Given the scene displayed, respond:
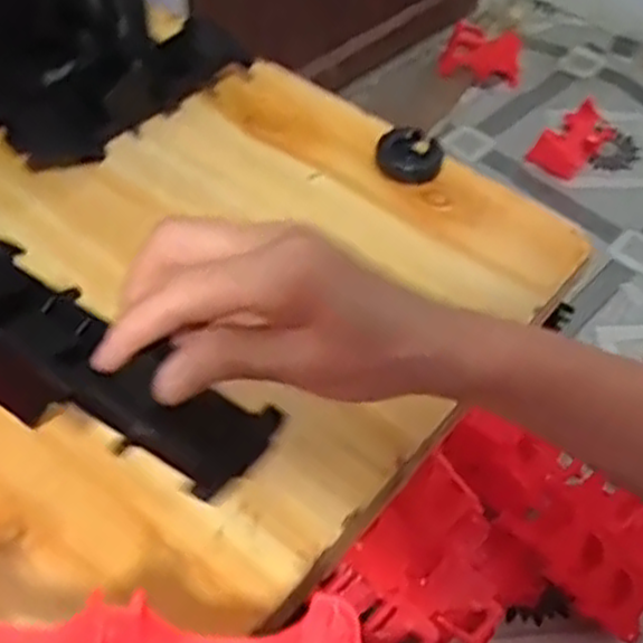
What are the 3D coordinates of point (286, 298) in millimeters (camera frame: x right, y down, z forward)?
(-12, -8, 292)

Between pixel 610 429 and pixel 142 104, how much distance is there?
400 mm

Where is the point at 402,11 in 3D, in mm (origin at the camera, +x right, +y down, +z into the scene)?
(151, -572, 1565)

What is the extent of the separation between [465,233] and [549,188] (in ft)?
3.07

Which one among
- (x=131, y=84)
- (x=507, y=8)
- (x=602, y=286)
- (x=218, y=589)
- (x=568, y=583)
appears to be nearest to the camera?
(x=218, y=589)

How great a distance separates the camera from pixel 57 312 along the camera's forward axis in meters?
0.35

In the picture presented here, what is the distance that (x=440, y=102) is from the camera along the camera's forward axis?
5.153ft

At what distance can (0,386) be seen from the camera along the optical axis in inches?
12.83

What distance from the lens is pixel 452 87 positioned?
1559 millimetres

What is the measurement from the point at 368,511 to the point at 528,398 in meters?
0.12

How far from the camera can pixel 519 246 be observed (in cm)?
53.3

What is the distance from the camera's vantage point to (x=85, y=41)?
0.67 metres

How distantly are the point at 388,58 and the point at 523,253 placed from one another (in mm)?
1124

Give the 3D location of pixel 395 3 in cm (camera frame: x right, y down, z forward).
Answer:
(13.8, -58.6, 156.7)

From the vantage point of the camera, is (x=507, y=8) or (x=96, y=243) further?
(x=507, y=8)

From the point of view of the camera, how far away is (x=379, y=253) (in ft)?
1.77

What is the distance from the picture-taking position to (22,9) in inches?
22.71

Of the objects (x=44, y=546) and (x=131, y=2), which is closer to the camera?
(x=44, y=546)

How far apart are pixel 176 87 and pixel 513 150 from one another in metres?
1.17

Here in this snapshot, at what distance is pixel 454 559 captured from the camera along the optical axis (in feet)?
2.73

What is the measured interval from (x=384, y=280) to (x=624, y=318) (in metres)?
1.00

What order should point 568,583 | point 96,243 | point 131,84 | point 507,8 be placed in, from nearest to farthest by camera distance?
point 96,243 → point 131,84 → point 568,583 → point 507,8

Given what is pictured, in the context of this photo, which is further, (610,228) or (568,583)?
(610,228)
